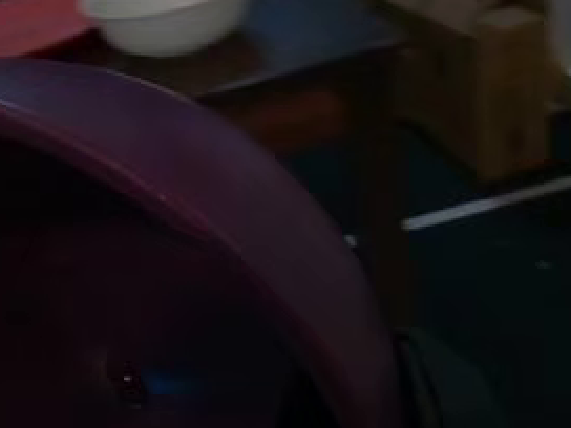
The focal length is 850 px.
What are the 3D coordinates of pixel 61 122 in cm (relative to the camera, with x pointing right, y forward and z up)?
(-1.7, 6.4, 0.7)

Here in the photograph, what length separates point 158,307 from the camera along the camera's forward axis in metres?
0.14

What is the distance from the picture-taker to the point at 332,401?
6.9 centimetres

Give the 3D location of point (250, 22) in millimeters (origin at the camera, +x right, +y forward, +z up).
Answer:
(-33, 800, 179)

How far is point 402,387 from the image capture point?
0.08 m

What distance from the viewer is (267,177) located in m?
0.08

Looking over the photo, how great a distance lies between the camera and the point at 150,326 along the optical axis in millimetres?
139

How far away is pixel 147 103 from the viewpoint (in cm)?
7.6

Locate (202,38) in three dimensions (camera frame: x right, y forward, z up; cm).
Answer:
(-7.2, 74.0, 15.1)

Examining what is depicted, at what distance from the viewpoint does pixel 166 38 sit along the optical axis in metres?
0.74

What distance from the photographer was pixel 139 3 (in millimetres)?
831

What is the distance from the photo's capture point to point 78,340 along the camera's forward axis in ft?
0.45
